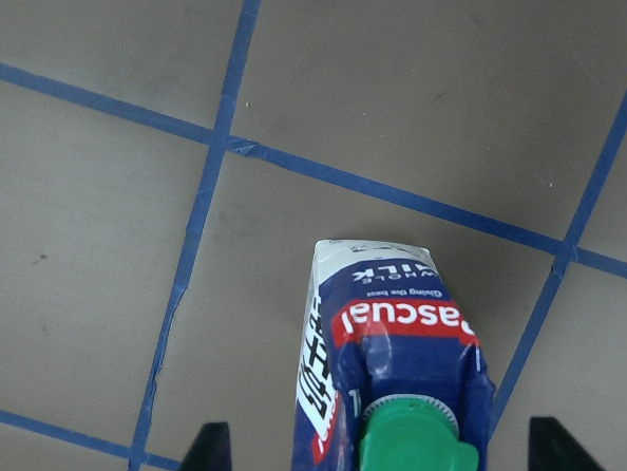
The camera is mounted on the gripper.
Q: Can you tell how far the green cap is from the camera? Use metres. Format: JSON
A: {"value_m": 0.141}
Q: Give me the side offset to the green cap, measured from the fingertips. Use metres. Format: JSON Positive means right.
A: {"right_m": 0.010}
